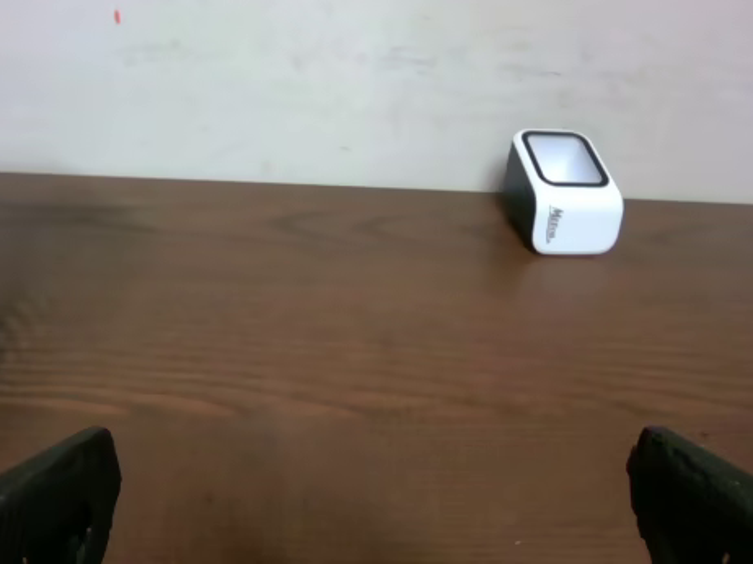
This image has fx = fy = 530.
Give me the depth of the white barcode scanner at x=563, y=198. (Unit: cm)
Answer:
around 48.1cm
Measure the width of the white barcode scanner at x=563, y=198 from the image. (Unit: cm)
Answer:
around 11.9cm
